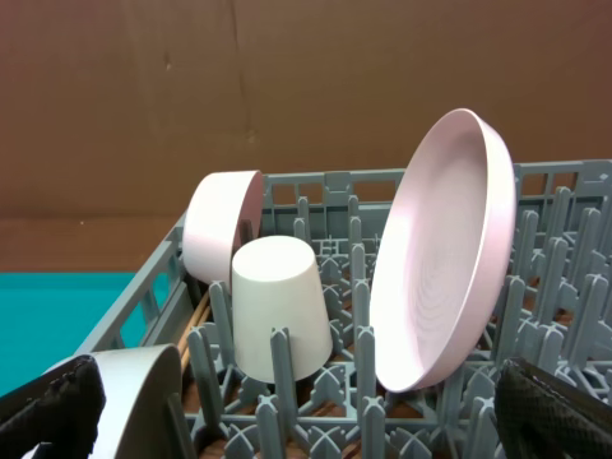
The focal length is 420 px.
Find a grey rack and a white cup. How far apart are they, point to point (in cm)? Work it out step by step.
Grey rack: at (599, 259), depth ≈ 39.7 cm
White cup: at (277, 281), depth ≈ 26.1 cm
Offset across the image ≈ 30.5 cm
Depth offset = 39.7 - 26.1 = 13.6 cm
Total distance = sqrt(offset across the image^2 + depth offset^2) = sqrt(30.5^2 + 13.6^2) = 33.4 cm
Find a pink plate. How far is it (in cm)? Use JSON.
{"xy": [444, 255], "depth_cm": 28.9}
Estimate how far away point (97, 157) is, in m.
0.646
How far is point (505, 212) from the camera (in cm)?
18.7
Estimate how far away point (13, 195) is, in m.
0.702
